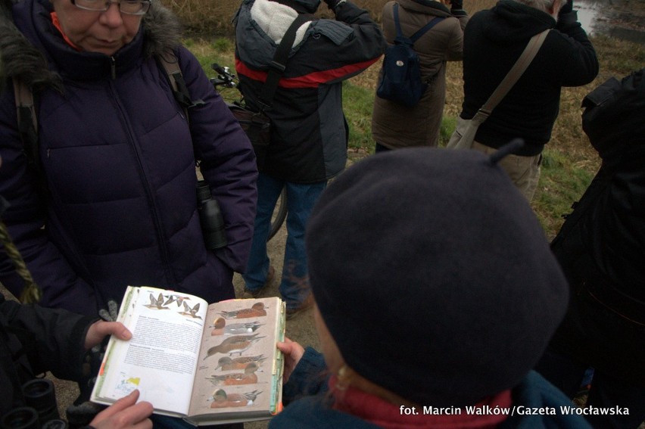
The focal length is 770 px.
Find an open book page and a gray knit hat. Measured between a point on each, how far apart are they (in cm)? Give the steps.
Open book page: at (154, 350), depth ≈ 115.6 cm
Gray knit hat: at (433, 275), depth ≈ 80.2 cm
Gap across the image ≈ 39.7 cm
Depth gap = 115.6 − 80.2 = 35.4 cm
Distance = √(gap across the image² + depth gap²) = √(39.7² + 35.4²) = 53.2 cm
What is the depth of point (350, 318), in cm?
83.9
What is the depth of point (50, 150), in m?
1.235
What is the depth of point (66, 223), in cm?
129.0
